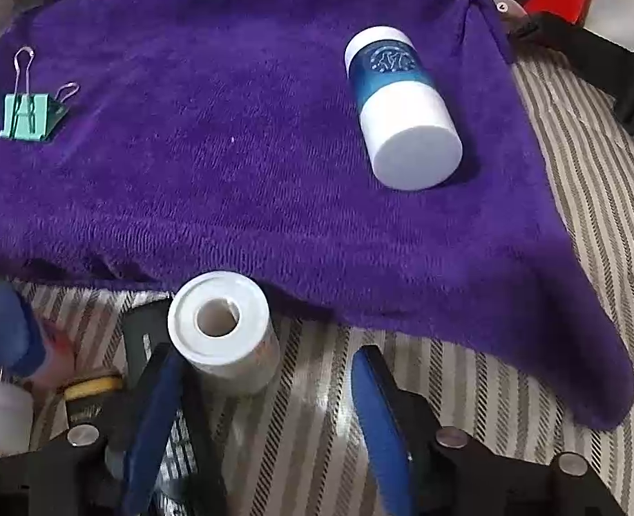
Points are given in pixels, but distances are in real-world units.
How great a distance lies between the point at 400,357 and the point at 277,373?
0.041 meters

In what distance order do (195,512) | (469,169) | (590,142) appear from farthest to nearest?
1. (590,142)
2. (469,169)
3. (195,512)

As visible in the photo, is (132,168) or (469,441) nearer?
(469,441)

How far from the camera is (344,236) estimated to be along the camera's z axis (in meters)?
0.157

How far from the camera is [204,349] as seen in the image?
0.108m

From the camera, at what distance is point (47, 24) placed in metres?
0.238

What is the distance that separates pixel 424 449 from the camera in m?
0.077

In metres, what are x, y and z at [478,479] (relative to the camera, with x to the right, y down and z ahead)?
(0.030, 0.040, 0.066)

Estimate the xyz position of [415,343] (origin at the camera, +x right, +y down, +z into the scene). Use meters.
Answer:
(0.033, 0.028, 0.138)

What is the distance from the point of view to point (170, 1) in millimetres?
235

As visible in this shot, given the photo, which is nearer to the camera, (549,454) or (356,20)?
(549,454)

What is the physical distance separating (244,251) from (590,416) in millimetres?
127

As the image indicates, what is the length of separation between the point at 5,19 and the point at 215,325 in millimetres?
367

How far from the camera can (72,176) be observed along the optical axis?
0.581ft

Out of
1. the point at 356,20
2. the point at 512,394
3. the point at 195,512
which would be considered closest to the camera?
the point at 195,512

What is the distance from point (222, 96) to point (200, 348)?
145 mm

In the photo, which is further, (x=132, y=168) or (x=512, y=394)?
(x=132, y=168)

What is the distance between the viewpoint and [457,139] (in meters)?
0.146

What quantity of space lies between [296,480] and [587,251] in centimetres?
14.7

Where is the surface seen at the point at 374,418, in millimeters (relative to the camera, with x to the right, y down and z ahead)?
(14, 38, 96)

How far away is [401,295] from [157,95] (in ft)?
0.567

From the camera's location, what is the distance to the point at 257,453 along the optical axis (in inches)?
4.73

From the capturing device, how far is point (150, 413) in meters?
0.083
